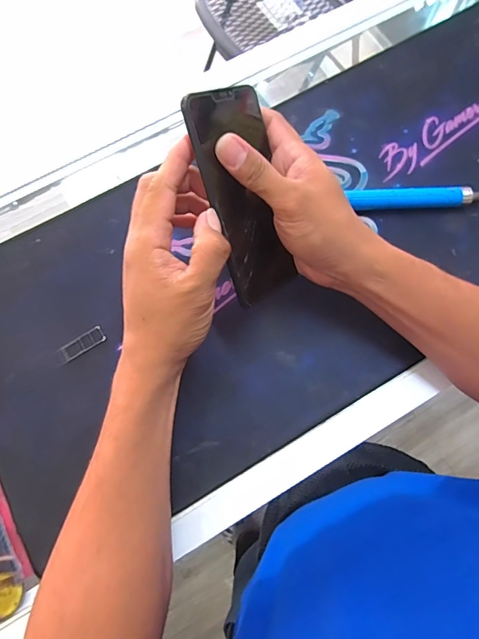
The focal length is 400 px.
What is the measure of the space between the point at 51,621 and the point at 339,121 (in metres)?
0.476

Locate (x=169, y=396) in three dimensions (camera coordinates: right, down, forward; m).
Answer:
(-0.052, 0.057, 0.302)

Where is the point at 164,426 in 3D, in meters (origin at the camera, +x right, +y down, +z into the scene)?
(-0.055, 0.079, 0.298)

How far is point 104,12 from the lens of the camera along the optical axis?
190.3cm

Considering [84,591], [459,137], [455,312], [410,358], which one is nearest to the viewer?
[84,591]

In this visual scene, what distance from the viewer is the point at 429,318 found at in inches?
11.90

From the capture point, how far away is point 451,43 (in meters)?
0.439

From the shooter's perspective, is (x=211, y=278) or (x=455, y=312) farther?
(x=455, y=312)

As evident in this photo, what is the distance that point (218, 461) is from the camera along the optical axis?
338mm

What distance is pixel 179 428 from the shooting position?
339 millimetres

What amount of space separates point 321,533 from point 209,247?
0.816ft

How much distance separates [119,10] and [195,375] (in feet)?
7.340

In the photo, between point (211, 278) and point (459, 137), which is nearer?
point (211, 278)

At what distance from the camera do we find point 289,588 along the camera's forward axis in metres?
0.290

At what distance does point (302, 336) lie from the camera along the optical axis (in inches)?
14.05

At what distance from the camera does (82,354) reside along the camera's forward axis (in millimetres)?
360

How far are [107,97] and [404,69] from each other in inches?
67.61

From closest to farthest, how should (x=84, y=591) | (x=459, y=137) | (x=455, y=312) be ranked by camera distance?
1. (x=84, y=591)
2. (x=455, y=312)
3. (x=459, y=137)

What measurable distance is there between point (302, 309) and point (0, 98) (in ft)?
6.767

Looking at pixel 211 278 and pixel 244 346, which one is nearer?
pixel 211 278

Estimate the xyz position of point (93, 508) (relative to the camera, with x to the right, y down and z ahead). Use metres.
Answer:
(-0.095, 0.123, 0.263)

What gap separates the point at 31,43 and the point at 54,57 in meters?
0.156

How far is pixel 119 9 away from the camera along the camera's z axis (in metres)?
1.903
